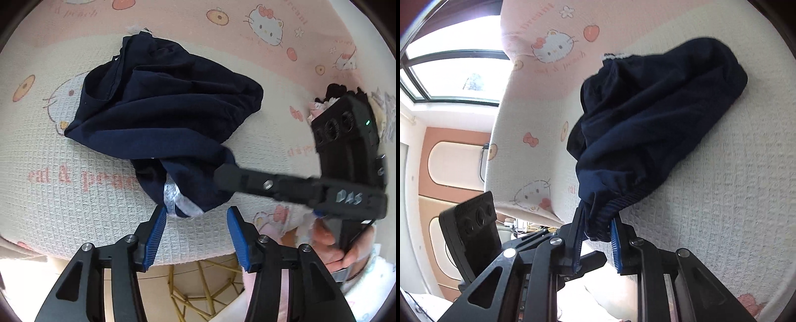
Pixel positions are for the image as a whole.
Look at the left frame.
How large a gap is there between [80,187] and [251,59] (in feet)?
1.466

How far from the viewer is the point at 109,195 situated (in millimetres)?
152

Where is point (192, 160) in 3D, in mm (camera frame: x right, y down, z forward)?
(-3, -7, 126)

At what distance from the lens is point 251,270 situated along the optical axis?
64 millimetres

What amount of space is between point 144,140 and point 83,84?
0.167 m

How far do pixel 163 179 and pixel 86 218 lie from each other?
0.105 meters

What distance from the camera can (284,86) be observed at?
0.329m

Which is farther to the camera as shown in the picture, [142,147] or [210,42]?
[210,42]

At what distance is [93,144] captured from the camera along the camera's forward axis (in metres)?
0.137

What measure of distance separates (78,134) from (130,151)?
0.266ft

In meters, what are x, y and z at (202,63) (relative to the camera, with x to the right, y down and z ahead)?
(0.010, -0.154, 0.185)

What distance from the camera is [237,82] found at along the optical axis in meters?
0.202

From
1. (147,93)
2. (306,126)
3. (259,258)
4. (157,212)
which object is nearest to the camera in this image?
(259,258)

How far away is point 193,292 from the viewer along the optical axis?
2.448 feet

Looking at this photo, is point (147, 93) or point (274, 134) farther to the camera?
point (274, 134)

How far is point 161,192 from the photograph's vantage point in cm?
14.0

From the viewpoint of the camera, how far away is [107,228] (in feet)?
0.471
